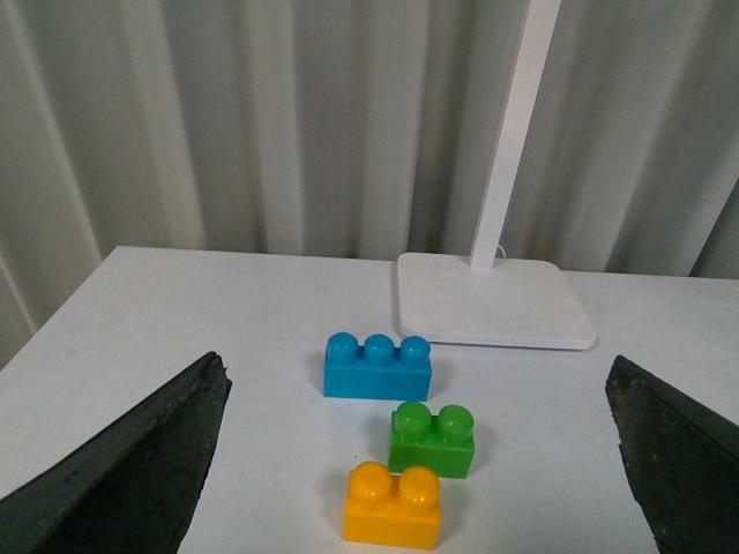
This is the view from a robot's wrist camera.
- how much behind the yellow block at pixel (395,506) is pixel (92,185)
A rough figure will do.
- 35 cm
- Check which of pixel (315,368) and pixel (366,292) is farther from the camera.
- Pixel (366,292)
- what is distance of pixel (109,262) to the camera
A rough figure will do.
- 62 cm
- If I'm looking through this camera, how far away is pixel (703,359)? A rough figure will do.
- 52 cm
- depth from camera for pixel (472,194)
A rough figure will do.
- 63 cm
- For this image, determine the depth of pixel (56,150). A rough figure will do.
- 60 cm
